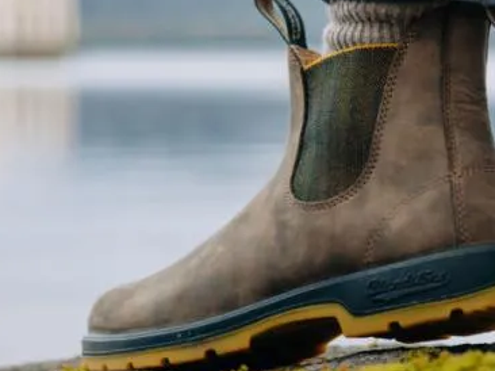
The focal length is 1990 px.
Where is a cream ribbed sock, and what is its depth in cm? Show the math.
Location: (372, 18)
Edges: (325, 30), (440, 2)
Size in the image = sqrt((440 - 325)**2 + (30 - 2)**2) = 118 px
Real size ~ 7.7 cm
Distance = focal length * real size / size in the image = 1990 * 7.7 / 118 = 129.9 cm
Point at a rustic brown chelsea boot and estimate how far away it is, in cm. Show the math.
Location: (346, 214)
Edges: (95, 368), (484, 108)
Size in the image = sqrt((484 - 95)**2 + (368 - 108)**2) = 468 px
Real size ~ 30.6 cm
Distance = focal length * real size / size in the image = 1990 * 30.6 / 468 = 130.1 cm
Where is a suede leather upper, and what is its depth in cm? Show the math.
Location: (369, 215)
Edges: (93, 329), (483, 102)
Size in the image = sqrt((483 - 93)**2 + (329 - 102)**2) = 451 px
Real size ~ 29.5 cm
Distance = focal length * real size / size in the image = 1990 * 29.5 / 451 = 130.2 cm
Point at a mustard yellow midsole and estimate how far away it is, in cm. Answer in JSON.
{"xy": [338, 314], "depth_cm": 129.4}
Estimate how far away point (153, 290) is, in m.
1.40
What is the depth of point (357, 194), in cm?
130.5
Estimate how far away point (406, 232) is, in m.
1.29
